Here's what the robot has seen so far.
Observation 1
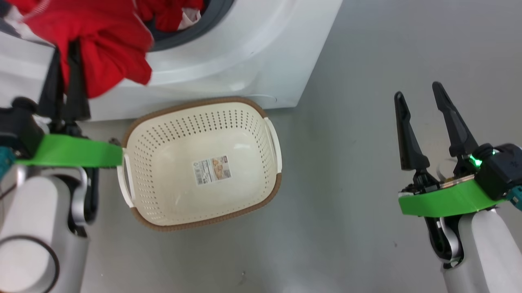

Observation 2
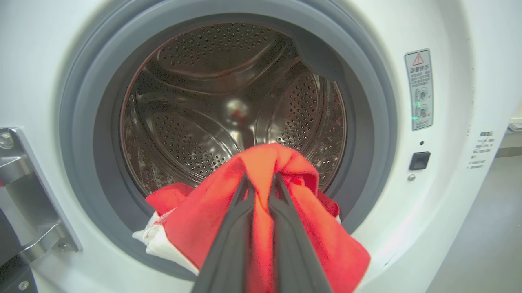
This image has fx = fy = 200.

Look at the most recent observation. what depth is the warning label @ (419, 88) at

186 millimeters.

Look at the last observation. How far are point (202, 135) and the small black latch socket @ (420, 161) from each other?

446 millimeters.

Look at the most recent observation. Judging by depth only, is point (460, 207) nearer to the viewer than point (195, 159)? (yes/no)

Yes.

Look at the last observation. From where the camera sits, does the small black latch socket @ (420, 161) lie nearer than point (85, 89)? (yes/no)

No.

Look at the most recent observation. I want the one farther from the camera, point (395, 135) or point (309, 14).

Point (395, 135).

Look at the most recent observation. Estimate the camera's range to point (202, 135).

516 millimeters.

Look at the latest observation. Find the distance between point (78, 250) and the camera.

198 millimeters.

